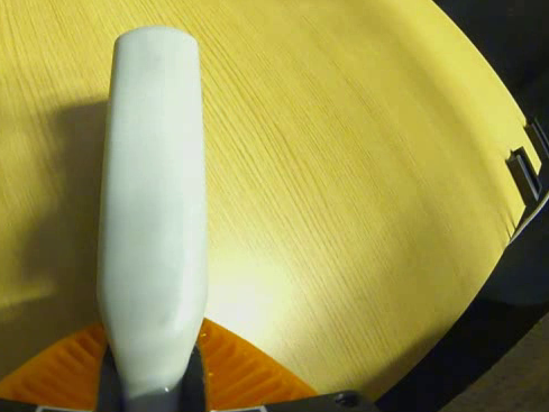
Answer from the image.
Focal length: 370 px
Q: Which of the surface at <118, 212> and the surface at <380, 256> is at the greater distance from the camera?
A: surface at <380, 256>
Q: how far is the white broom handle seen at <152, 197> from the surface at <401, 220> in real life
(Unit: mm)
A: 219
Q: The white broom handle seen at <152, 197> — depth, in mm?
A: 101
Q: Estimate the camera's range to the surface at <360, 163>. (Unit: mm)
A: 262
